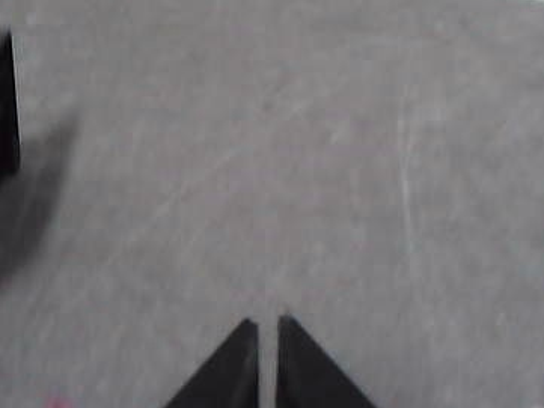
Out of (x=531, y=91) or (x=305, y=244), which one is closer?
(x=305, y=244)

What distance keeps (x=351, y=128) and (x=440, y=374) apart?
197 millimetres

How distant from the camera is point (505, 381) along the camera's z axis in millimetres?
298

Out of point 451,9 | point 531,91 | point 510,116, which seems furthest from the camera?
point 451,9

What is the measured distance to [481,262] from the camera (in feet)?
1.182

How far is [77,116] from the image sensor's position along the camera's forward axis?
1.332 feet

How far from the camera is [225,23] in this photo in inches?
21.63

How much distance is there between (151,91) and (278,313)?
0.202 metres

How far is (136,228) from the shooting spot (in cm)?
33.6

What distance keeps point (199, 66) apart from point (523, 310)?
0.894 ft

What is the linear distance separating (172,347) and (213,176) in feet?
0.404

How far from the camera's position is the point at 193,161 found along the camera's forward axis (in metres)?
0.389

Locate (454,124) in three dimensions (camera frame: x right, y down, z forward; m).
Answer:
(0.128, -0.056, 0.475)

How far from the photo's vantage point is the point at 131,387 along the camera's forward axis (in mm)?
264

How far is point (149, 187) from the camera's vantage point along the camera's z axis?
1.190 ft

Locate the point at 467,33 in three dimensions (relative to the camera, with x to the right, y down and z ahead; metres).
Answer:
(0.179, -0.156, 0.620)

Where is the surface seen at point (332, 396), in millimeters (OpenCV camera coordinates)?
(8, 26, 92)

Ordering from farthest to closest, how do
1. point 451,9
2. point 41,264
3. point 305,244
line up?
point 451,9 > point 305,244 > point 41,264

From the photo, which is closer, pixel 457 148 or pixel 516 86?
pixel 457 148

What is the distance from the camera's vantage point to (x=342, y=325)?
12.09 inches

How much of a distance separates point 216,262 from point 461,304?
0.395 ft

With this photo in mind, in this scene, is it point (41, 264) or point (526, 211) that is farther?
point (526, 211)

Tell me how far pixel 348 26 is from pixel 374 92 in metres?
0.116
